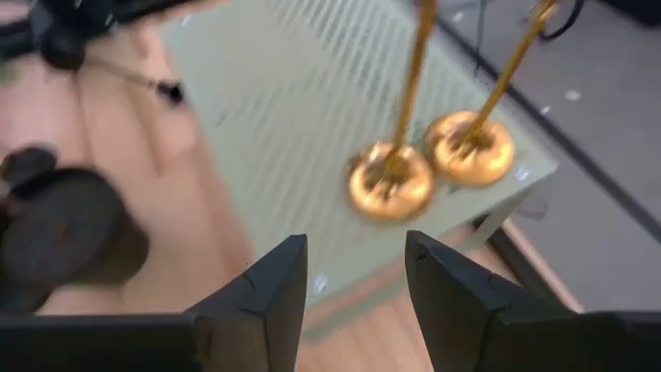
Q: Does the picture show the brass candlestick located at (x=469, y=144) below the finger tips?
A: Nope.
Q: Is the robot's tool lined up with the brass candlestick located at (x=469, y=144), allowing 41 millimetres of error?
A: Nope
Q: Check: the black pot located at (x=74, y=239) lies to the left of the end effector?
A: Yep
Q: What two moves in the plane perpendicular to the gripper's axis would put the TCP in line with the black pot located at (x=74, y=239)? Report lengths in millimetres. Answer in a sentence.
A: The alignment correction needed for the black pot located at (x=74, y=239) in the gripper's own frame is 247 millimetres to the left and 98 millimetres down.
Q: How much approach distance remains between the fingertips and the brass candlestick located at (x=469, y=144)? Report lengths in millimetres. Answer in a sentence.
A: The along-axis distance from the fingertips to the brass candlestick located at (x=469, y=144) works out to 141 millimetres.
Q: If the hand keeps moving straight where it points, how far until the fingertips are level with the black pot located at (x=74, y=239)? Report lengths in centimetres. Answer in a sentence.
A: Measured along the approach axis, the fingertips are short of the black pot located at (x=74, y=239) by 17.6 centimetres.
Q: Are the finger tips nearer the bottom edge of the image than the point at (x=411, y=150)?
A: Yep.
